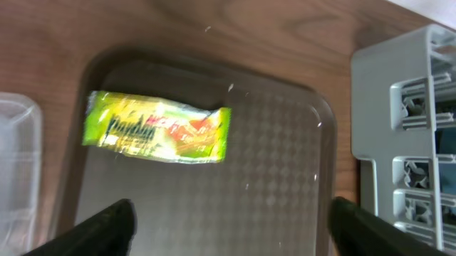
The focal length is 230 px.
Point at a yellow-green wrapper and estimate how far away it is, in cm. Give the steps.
Location: (152, 128)
Opposite edges: (86, 118), (226, 139)
Apparent size = sqrt((226 - 86)**2 + (139 - 118)**2) = 142 px
True size ~ 13.6 cm
Distance from the camera = focal length * true size / apparent size = 230 * 13.6 / 142 = 22.0 cm
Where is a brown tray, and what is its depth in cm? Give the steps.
Location: (241, 206)
Opposite edges: (70, 138), (332, 189)
Apparent size = sqrt((332 - 70)**2 + (189 - 138)**2) = 267 px
True size ~ 31.8 cm
Distance from the camera = focal length * true size / apparent size = 230 * 31.8 / 267 = 27.4 cm
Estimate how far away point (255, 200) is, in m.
0.272
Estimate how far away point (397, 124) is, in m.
0.295
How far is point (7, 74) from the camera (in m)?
0.188
